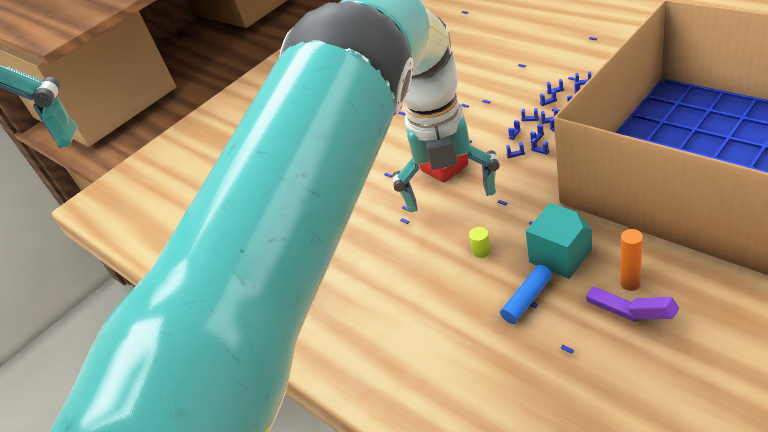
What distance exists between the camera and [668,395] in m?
0.675

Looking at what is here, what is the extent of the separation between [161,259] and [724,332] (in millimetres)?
599

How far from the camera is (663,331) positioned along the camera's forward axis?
729 mm

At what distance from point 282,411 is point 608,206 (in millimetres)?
1076

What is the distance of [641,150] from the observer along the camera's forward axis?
754 mm

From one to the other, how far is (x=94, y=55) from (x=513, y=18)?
34.20 inches

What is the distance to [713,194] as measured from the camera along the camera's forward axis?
2.387 feet

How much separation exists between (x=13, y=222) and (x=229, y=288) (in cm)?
179.3

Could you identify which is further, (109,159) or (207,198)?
(109,159)

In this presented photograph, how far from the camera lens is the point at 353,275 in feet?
2.922

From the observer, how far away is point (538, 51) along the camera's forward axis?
46.58 inches

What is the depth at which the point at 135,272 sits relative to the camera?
39.20 inches

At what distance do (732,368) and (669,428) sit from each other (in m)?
0.096

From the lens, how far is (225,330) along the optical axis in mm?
324

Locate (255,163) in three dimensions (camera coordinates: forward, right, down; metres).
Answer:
(0.380, -0.072, -0.029)

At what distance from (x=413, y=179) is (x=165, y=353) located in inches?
28.31

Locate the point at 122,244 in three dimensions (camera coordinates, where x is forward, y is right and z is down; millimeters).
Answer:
(1047, -402, 44)

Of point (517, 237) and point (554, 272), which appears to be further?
point (517, 237)

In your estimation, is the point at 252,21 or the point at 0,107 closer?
the point at 0,107

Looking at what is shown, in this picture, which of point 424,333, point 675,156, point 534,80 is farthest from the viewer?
point 534,80

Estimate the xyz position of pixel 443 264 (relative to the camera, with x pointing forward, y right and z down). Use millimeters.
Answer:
(870, 76, 62)

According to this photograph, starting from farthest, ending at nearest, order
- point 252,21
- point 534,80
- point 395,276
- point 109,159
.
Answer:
point 252,21 → point 109,159 → point 534,80 → point 395,276

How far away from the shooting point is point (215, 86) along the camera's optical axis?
63.22 inches
